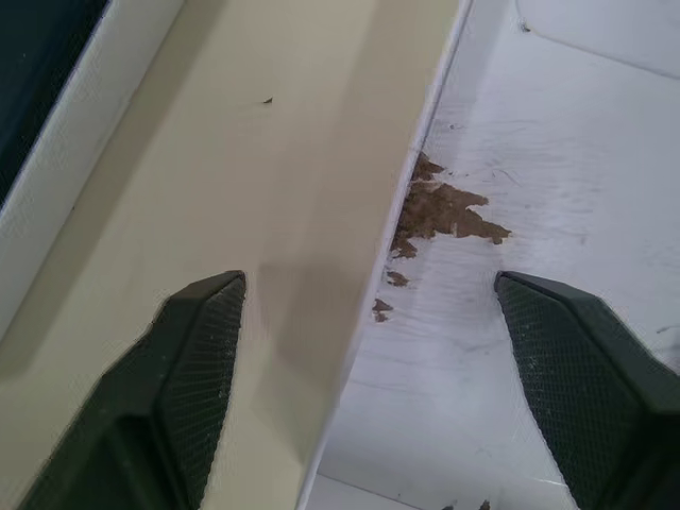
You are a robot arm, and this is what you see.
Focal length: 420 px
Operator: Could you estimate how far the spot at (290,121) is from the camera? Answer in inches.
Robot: 4.9 inches or so.
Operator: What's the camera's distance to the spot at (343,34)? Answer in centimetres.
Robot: Maybe 12.0 centimetres.
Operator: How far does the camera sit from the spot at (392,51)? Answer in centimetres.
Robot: It's roughly 11.6 centimetres from the lens.
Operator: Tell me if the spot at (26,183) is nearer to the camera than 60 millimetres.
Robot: Nope
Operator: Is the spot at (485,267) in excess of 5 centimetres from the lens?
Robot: Yep
